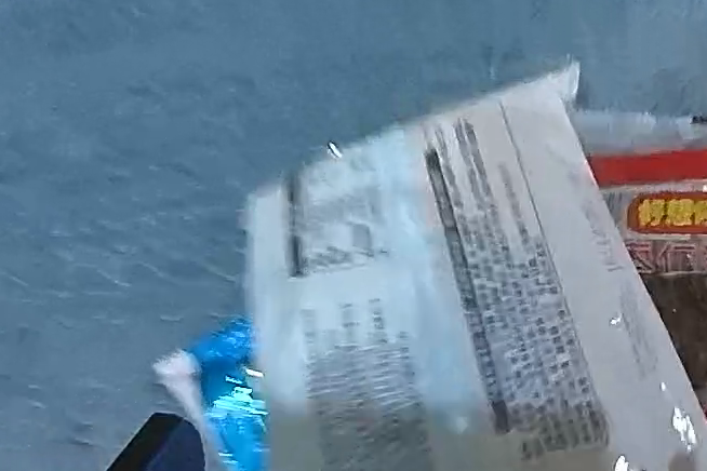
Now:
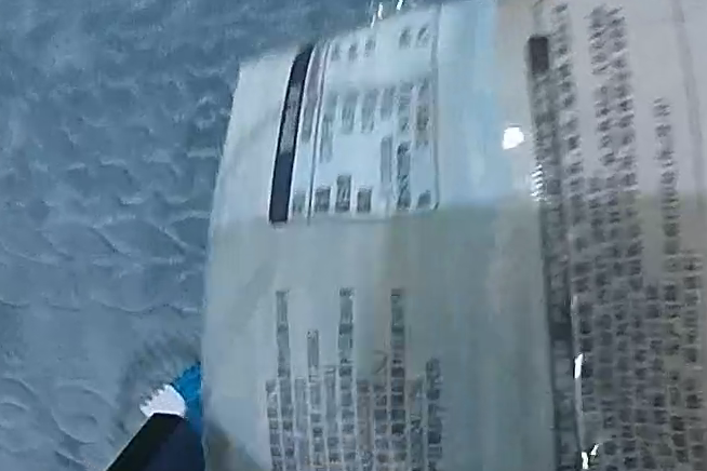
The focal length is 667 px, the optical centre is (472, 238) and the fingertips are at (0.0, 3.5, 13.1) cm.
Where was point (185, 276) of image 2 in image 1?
[173, 299]
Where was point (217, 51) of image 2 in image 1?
[184, 145]
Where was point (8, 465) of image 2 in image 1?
[27, 455]
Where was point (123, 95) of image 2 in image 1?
[117, 178]
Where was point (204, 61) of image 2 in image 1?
[172, 152]
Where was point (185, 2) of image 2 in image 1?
[155, 111]
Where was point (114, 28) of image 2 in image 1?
[103, 130]
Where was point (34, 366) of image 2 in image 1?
[51, 374]
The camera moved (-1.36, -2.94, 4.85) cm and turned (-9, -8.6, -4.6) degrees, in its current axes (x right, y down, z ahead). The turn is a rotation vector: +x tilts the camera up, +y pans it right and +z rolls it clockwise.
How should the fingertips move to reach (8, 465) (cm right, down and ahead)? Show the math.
In image 1: (27, 455)
Lens distortion: too large to triangulate
Depth ≈ 21.1 cm
Right of the camera ≈ -18.8 cm
Down from the camera ≈ 9.2 cm
From the fingertips = (right, down, depth) - fingertips = (-18.8, 9.2, 21.1) - (0.0, 3.5, 13.1) = (-18.8, 5.7, 8.0) cm
If I closed now, would that point be between the fingertips? no
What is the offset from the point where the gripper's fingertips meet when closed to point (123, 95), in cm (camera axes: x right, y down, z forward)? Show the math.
In image 1: (117, 178)
Lens distortion: too large to triangulate
Depth ≈ 21.7 cm
Right of the camera ≈ -12.8 cm
Down from the camera ≈ -5.3 cm
From the fingertips = (right, down, depth) - fingertips = (-12.8, -5.3, 21.7) - (0.0, 3.5, 13.1) = (-12.8, -8.8, 8.6) cm
If I closed now, would that point be between the fingertips? no
